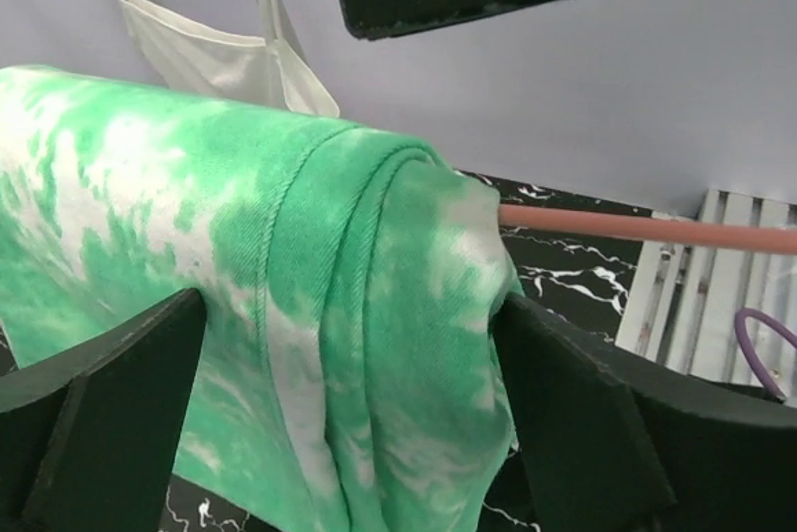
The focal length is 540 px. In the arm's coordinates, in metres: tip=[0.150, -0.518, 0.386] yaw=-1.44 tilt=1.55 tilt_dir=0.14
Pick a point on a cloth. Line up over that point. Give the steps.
Cloth: at (348, 263)
Where the gripper would land: (351, 307)
Error right in the picture ≈ 0.007 m
Error up in the picture ≈ -0.008 m, ignoring height (the point only appears above the landing spot because of the viewpoint)
Picture right, in the arm's axes = (cos(yaw), sin(yaw)) = (cos(-1.44), sin(-1.44)) = (0.130, -0.991)
Picture up, in the arm's axes = (-sin(yaw), cos(yaw)) = (0.991, 0.130)
Move = error right × picture right + error up × picture up = 0.007 × (0.130, -0.991) + (-0.008) × (0.991, 0.130) = (-0.007, -0.008) m
New position = tip + move = (0.150, -0.518) + (-0.007, -0.008) = (0.143, -0.526) m
Length of the move = √((-0.007)² + (-0.008)²) = 0.011 m
Lined up already (within 0.02 m)? 0.011 < 0.02, so yes
